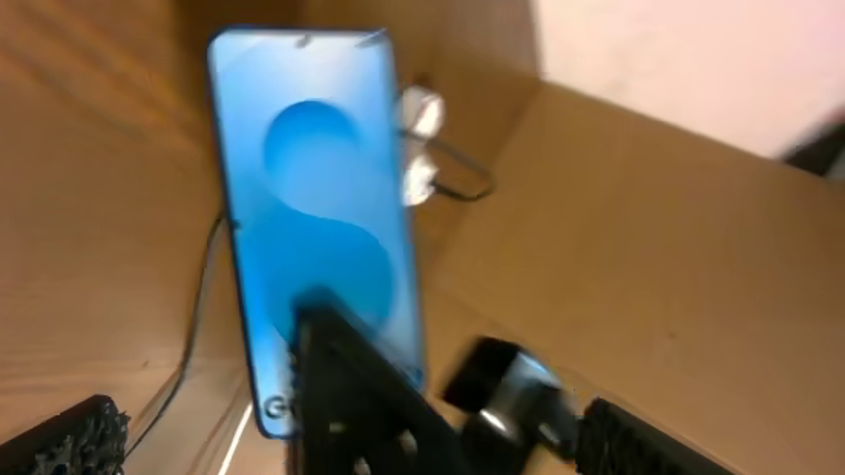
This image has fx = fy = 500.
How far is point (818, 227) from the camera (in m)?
0.675
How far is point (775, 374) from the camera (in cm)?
67.3
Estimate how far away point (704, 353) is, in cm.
71.0
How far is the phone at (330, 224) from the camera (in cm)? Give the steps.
Actual size ≈ 7.2 cm
Edges: (230, 236), (407, 215)
Apparent size = √((407 − 230)² + (236 − 215)²) = 178 px
Depth = focal length × actual size ÷ apparent size = 500 × 7.2 ÷ 178 = 20.2 cm
